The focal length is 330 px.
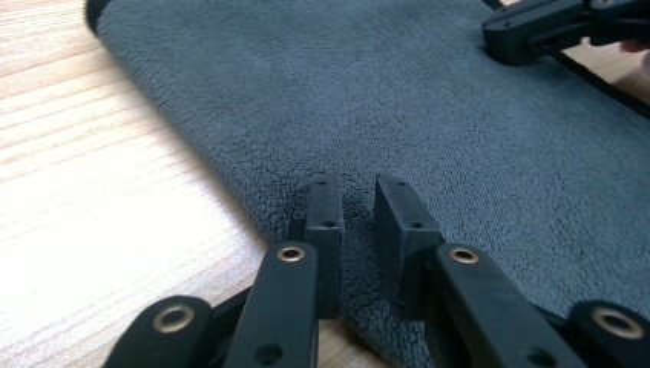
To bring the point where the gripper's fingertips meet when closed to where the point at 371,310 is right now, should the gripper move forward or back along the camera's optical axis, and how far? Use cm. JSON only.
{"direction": "back", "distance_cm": 2.8}

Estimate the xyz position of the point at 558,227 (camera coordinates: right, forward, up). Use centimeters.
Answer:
(8.0, 11.3, -1.5)

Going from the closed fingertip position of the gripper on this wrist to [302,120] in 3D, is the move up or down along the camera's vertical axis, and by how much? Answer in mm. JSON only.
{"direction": "up", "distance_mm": 29}

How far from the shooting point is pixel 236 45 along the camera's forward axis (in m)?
0.13

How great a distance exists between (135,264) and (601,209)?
162 millimetres

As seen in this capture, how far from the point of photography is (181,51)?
116mm

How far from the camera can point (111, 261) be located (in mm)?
98

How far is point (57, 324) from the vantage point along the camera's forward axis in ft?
0.29

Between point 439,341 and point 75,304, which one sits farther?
point 75,304

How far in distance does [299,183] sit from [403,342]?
51 mm

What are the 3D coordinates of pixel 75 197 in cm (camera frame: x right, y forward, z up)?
(-7.9, 10.4, -0.4)

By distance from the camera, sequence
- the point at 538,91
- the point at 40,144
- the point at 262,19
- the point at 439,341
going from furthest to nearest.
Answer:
the point at 538,91 > the point at 262,19 > the point at 40,144 > the point at 439,341

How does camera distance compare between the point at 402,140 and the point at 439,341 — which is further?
the point at 402,140

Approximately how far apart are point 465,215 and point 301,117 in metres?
0.06

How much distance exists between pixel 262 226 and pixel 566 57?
18.9 cm

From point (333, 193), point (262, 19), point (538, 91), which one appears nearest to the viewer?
point (333, 193)

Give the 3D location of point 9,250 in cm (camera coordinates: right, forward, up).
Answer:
(-8.9, 9.4, -1.9)

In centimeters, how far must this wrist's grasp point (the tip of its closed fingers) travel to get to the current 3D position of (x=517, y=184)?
6.2

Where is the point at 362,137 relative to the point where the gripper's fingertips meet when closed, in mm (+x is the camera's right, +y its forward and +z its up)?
(4, 5, 24)

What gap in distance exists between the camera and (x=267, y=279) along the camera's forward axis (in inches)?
2.42

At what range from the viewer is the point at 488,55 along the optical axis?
0.556 feet

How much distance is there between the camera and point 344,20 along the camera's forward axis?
6.26 inches

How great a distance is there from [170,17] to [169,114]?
4.6 cm

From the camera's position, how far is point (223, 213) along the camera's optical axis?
109mm

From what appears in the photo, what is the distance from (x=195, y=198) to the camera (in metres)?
0.11

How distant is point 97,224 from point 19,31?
0.09 m
